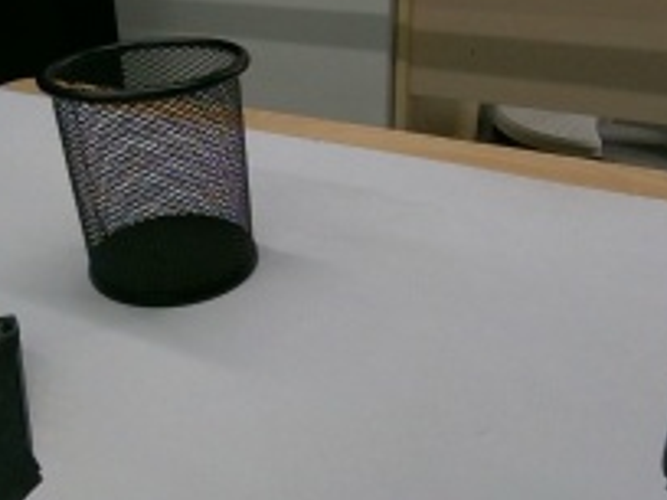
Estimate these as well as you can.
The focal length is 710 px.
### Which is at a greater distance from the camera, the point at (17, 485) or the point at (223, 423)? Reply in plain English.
Between the point at (17, 485) and the point at (223, 423), the object deeper in the scene is the point at (223, 423).

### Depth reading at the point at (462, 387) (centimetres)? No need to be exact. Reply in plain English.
The point at (462, 387) appears at a camera distance of 26 cm.

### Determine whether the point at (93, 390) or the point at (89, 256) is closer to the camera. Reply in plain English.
Of the point at (93, 390) and the point at (89, 256), nearest the camera position is the point at (93, 390).

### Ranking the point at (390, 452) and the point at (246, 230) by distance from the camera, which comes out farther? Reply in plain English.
Of the point at (390, 452) and the point at (246, 230), the one with the larger depth is the point at (246, 230).

